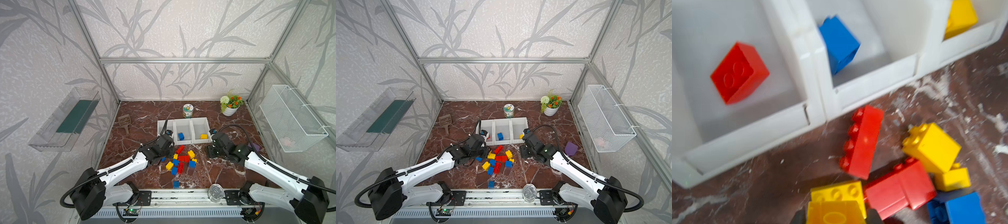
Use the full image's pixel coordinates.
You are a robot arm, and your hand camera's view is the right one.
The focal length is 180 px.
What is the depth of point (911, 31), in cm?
17.9
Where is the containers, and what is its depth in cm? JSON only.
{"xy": [814, 50], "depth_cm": 12.4}
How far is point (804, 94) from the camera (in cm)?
16.0
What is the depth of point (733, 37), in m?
0.192
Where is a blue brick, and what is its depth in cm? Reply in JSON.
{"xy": [840, 41], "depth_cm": 17.9}
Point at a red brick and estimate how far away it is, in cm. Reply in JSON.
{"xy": [739, 72], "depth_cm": 16.3}
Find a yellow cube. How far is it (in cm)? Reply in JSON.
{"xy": [960, 17], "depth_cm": 21.6}
